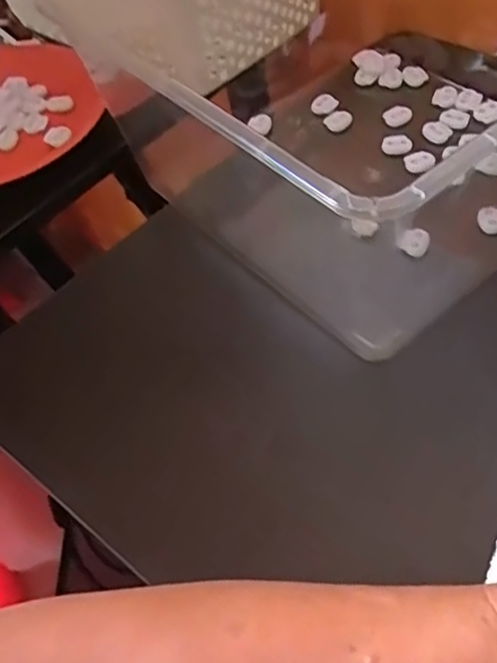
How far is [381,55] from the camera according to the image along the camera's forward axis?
1.836ft

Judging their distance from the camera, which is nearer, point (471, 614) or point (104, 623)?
point (471, 614)

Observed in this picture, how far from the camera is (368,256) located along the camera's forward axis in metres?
0.424

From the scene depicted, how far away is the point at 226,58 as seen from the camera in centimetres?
56.1

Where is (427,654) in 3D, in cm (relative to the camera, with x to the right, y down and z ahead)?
(6.3, 11.3, 21.9)

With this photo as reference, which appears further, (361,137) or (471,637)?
(361,137)

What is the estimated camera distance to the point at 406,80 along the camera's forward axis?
54.1 cm

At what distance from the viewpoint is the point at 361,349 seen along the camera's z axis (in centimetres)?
37.9

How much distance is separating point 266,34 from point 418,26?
0.140 meters

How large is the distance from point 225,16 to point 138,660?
477 mm

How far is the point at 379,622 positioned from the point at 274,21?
516 mm

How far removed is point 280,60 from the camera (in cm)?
63.6

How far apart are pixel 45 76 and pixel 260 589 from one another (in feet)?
1.756

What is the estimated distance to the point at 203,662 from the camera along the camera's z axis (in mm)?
237

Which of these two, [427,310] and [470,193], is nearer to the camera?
[427,310]

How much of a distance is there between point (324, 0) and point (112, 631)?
56.0cm

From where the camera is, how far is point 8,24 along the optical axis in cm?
70.0

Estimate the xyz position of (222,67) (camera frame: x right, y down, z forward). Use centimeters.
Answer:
(-2.0, -22.7, 56.3)

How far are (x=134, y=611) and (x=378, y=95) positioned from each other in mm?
444

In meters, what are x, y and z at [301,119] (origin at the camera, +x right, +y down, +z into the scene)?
(0.044, -0.173, 0.527)

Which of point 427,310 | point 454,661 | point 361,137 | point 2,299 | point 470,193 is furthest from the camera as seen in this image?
point 2,299

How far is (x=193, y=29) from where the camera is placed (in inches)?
20.80

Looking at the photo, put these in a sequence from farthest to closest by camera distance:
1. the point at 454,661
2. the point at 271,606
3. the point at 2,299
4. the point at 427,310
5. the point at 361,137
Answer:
the point at 2,299
the point at 361,137
the point at 427,310
the point at 271,606
the point at 454,661
